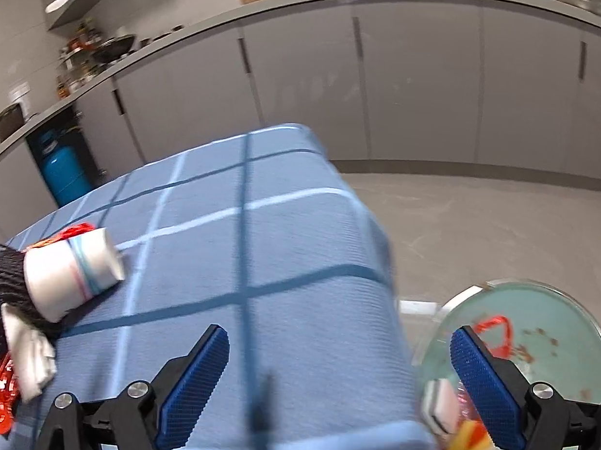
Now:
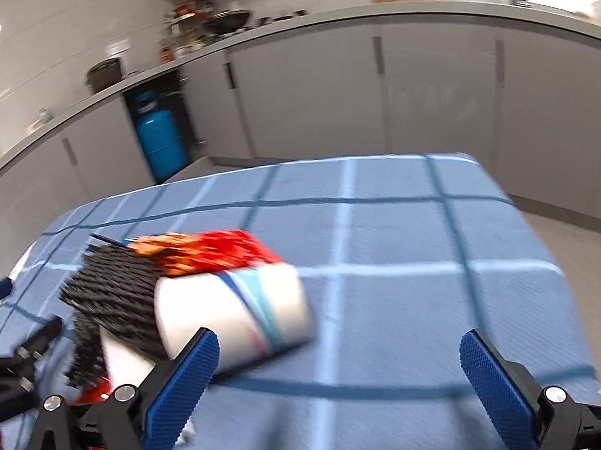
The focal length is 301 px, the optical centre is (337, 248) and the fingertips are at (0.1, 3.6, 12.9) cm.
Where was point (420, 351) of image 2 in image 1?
[191, 277]
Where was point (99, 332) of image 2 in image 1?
[1, 311]
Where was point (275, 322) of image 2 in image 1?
[90, 272]
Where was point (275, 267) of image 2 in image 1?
[88, 233]
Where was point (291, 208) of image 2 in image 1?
[131, 202]
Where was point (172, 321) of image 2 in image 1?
[31, 281]
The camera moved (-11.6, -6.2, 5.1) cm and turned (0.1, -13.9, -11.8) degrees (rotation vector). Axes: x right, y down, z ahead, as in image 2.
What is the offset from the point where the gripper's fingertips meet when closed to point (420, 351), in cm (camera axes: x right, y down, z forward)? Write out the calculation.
Match in image 1: (191, 277)
Lens distortion: too large to triangulate
Depth by eye ≈ 18.1 cm
Right of the camera ≈ 5.3 cm
Down from the camera ≈ 6.6 cm
Offset = (right, down, depth) − fingertips = (5.3, 6.6, 18.1) − (0.1, 3.6, 12.9) = (5.2, 3.0, 5.2) cm
Between the fingers? no
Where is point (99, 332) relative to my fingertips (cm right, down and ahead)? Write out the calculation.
Match in image 1: (1, 311)
Lens distortion: too large to triangulate
Depth by eye ≈ 16.7 cm
Right of the camera ≈ -18.0 cm
Down from the camera ≈ 6.3 cm
Offset = (right, down, depth) − fingertips = (-18.0, 6.3, 16.7) − (0.1, 3.6, 12.9) = (-18.1, 2.7, 3.8) cm
Between the fingers? no
